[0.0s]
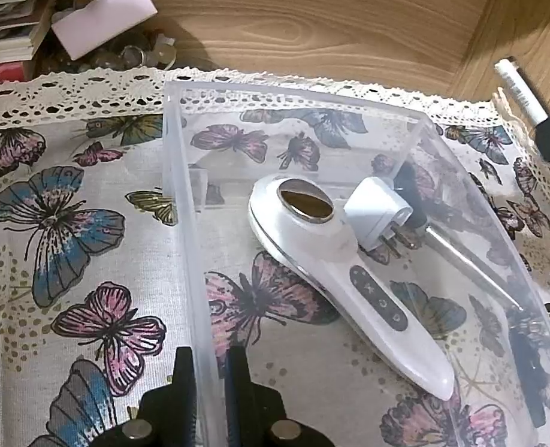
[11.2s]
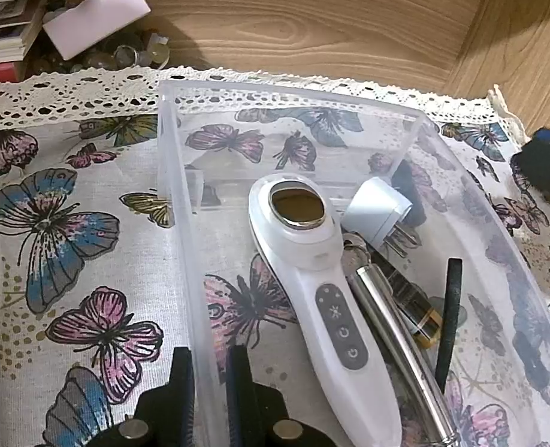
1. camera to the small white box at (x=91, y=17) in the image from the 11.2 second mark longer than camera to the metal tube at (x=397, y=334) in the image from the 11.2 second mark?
Yep.
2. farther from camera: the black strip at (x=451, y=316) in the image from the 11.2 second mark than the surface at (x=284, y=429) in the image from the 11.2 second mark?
Yep.
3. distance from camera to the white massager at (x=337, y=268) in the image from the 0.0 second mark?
17.9 cm.
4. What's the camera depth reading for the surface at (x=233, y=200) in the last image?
22.2 cm.
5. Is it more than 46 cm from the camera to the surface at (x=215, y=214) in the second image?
Nope.
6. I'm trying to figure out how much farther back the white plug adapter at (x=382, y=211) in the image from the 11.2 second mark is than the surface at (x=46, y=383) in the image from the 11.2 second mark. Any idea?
8.2 cm.
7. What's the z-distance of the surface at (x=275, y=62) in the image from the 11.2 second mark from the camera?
37.9 cm.
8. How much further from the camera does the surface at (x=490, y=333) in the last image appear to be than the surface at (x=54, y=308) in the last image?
6.1 cm.
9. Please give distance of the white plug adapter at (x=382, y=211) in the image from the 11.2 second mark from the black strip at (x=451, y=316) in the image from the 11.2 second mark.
7.2 cm.
